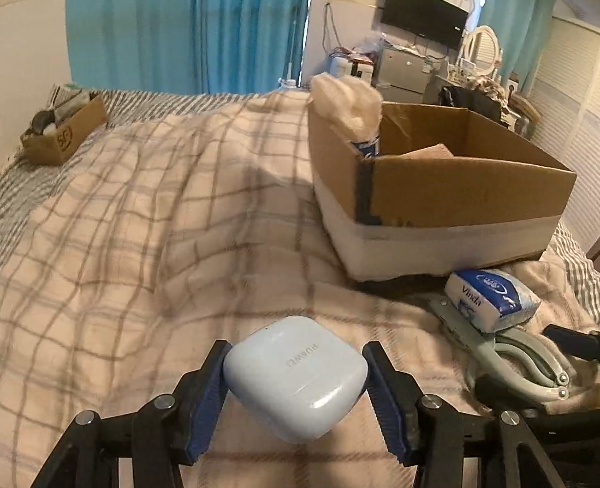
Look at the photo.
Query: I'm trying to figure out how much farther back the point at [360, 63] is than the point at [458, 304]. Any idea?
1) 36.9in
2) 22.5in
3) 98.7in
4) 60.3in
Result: 4)
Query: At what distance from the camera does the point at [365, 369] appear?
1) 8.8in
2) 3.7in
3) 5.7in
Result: 2)
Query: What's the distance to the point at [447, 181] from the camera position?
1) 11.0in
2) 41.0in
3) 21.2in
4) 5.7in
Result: 4)
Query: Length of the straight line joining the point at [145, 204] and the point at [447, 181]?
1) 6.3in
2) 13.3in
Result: 2)
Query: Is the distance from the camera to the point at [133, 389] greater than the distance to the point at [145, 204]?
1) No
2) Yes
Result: 1)
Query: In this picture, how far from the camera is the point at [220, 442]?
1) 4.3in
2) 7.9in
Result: 1)
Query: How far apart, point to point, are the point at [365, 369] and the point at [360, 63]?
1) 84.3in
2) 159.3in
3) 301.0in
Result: 1)
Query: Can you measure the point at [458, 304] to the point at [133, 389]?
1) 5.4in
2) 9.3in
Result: 2)
